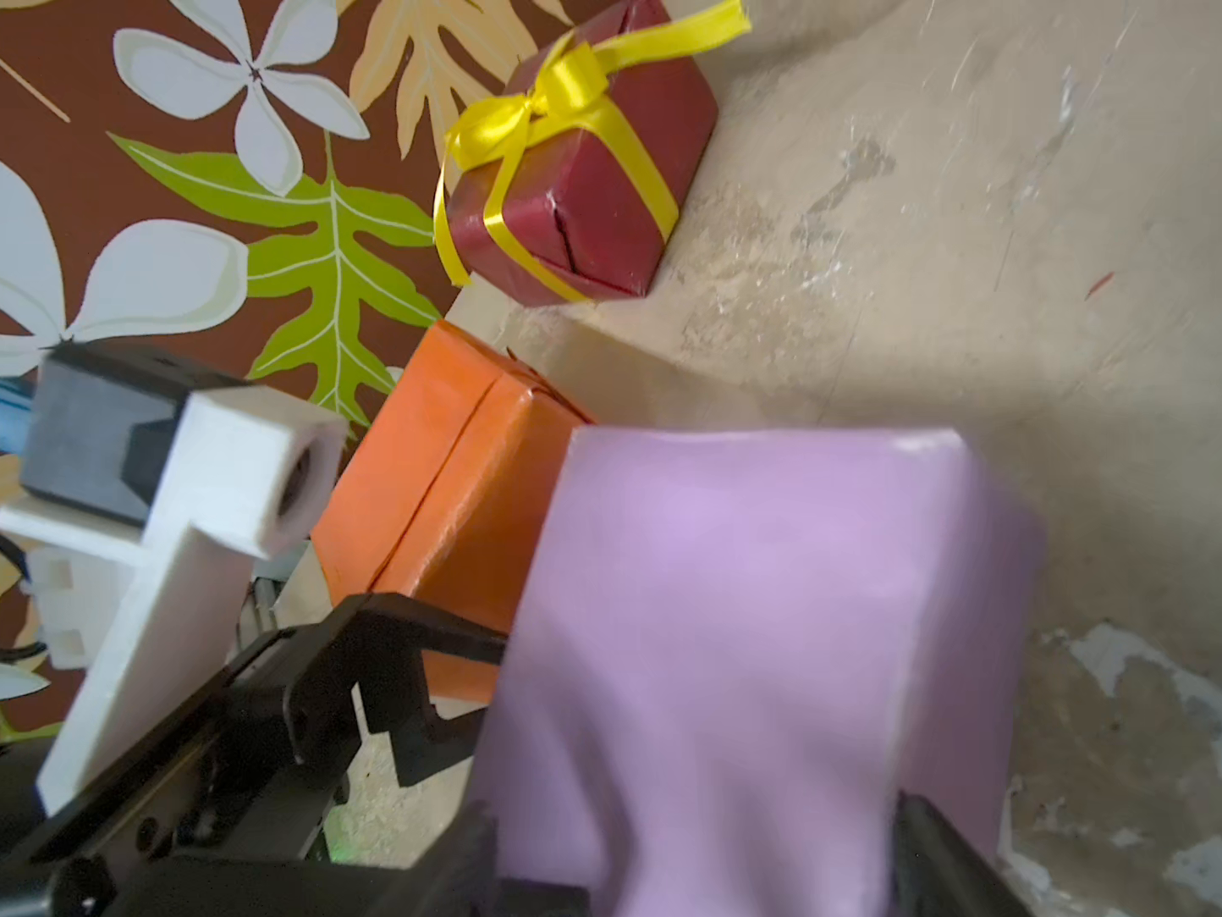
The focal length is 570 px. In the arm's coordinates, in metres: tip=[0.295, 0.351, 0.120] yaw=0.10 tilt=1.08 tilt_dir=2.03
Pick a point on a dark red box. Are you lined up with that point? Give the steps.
Dark red box: pixel (573, 206)
Spot straight below the gripper: (766, 834)
Error right in the picture ≈ -0.094 m
Error up in the picture ≈ 0.263 m
Picture right, in the arm's axes = (cos(yaw), sin(yaw)) = (cos(0.10), sin(0.10)) = (0.995, 0.100)
Picture up, in the arm's axes = (-sin(yaw), cos(yaw)) = (-0.100, 0.995)
Move = error right * picture right + error up * picture up = -0.094 * (0.995, 0.100) + 0.263 * (-0.100, 0.995) = (-0.120, 0.252) m
Goal = tip + move = (0.295, 0.351) + (-0.120, 0.252) = (0.175, 0.603) m
Distance to move = sqrt((-0.120)^2 + 0.252^2) = 0.279 m
Lined up (within 0.02 m)? 0.279 >= 0.02, so no
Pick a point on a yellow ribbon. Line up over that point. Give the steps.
Yellow ribbon: pixel (500, 124)
Spot straight below the gripper: (766, 834)
Error right in the picture ≈ -0.142 m
Error up in the picture ≈ 0.343 m
Picture right, in the arm's axes = (cos(yaw), sin(yaw)) = (cos(0.10), sin(0.10)) = (0.995, 0.100)
Picture up, in the arm's axes = (-sin(yaw), cos(yaw)) = (-0.100, 0.995)
Move = error right * picture right + error up * picture up = -0.142 * (0.995, 0.100) + 0.343 * (-0.100, 0.995) = (-0.176, 0.327) m
Goal = tip + move = (0.295, 0.351) + (-0.176, 0.327) = (0.119, 0.678) m
Distance to move = sqrt((-0.176)^2 + 0.327^2) = 0.371 m
Lined up before moving (within 0.02 m)? 0.371 >= 0.02, so no
